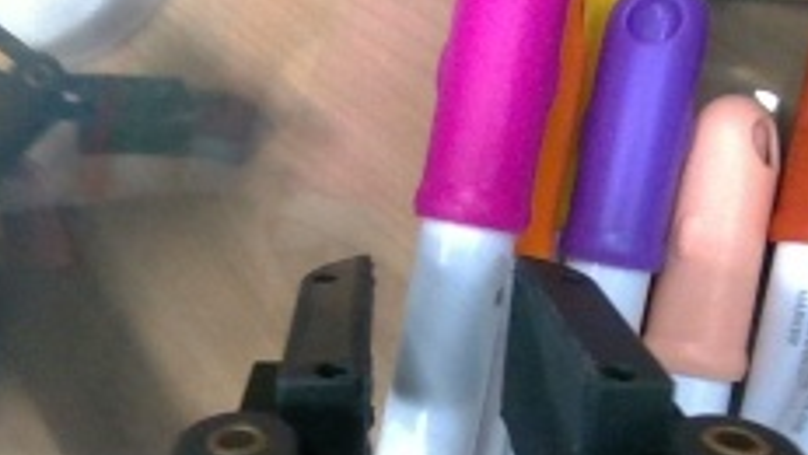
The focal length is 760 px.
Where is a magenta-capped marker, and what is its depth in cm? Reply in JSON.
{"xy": [498, 61], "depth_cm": 11.0}
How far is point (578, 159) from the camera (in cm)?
12.9
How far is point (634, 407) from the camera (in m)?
0.074
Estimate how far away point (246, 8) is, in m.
0.190
